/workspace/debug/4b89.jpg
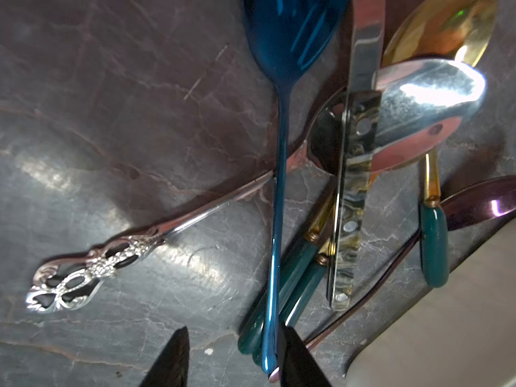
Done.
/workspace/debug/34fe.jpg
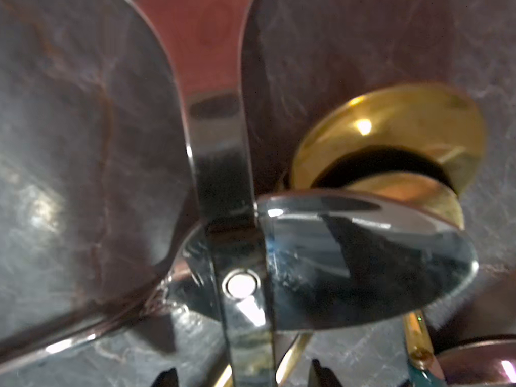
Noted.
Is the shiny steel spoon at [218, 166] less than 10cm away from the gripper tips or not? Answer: yes
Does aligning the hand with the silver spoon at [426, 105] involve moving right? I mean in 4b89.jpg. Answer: yes
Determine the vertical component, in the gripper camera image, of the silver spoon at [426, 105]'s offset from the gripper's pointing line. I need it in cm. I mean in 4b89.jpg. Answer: For the arm to point straight at the silver spoon at [426, 105], its up/down shift in the gripper's own frame is 8.0cm up.
